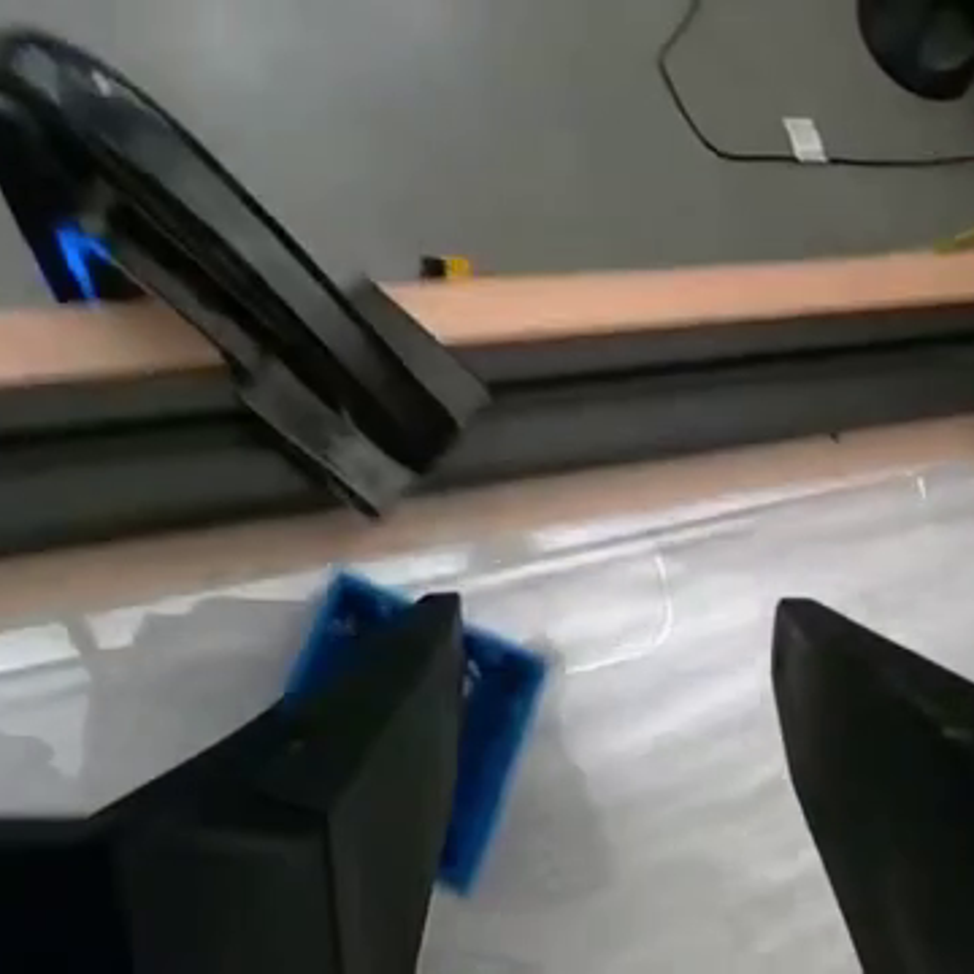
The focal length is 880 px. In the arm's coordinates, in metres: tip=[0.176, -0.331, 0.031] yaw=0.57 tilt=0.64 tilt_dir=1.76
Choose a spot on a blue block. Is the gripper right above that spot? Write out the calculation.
Blue block: at (496, 723)
Going straight down, the gripper lands at: (543, 653)
Gap right in the image ≈ -0.013 m
Gap up in the image ≈ -0.011 m
Image right, in the arm's axes = (cos(yaw), sin(yaw)) = (cos(0.57), sin(0.57)) = (0.842, 0.540)
Image up, in the arm's axes = (-sin(yaw), cos(yaw)) = (-0.540, 0.842)
Move = gap right × image right + gap up × image up = -0.013 × (0.842, 0.540) + (-0.011) × (-0.540, 0.842) = (-0.005, -0.016) m
Target = tip + move = (0.176, -0.331) + (-0.005, -0.016) = (0.171, -0.347) m
Distance to move = √((-0.005)² + (-0.016)²) = 0.017 m
Lined up (within 0.02 m)? 0.017 < 0.02, so yes
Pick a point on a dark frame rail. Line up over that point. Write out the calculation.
Dark frame rail: at (488, 445)
Going straight down, the gripper lands at: (543, 653)
Gap right in the image ≈ -0.013 m
Gap up in the image ≈ 0.031 m
Image right, in the arm's axes = (cos(yaw), sin(yaw)) = (cos(0.57), sin(0.57)) = (0.842, 0.540)
Image up, in the arm's axes = (-sin(yaw), cos(yaw)) = (-0.540, 0.842)
Move = gap right × image right + gap up × image up = -0.013 × (0.842, 0.540) + 0.031 × (-0.540, 0.842) = (-0.028, 0.019) m
Target = tip + move = (0.176, -0.331) + (-0.028, 0.019) = (0.148, -0.312) m
Distance to move = √((-0.028)² + 0.019²) = 0.034 m
Lined up before moving (within 0.02 m)? 0.034 ≥ 0.02, so no
